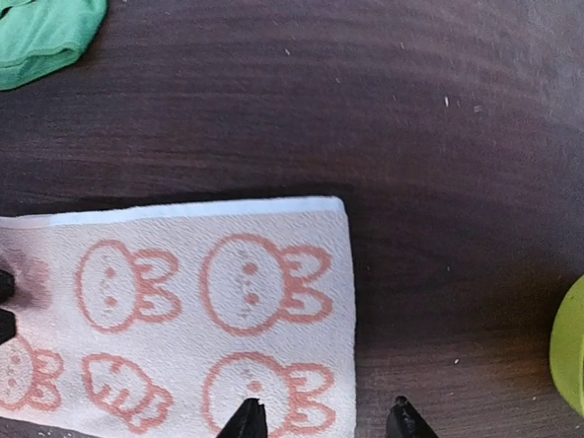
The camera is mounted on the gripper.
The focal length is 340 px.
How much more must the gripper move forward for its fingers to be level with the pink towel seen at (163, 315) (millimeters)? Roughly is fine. About 61 millimetres
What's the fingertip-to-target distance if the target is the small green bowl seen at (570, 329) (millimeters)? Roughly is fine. About 149 millimetres
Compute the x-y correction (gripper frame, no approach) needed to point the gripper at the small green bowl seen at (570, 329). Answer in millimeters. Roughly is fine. Right 139 millimetres, down 21 millimetres
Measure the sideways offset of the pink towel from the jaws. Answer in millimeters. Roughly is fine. Left 81 millimetres
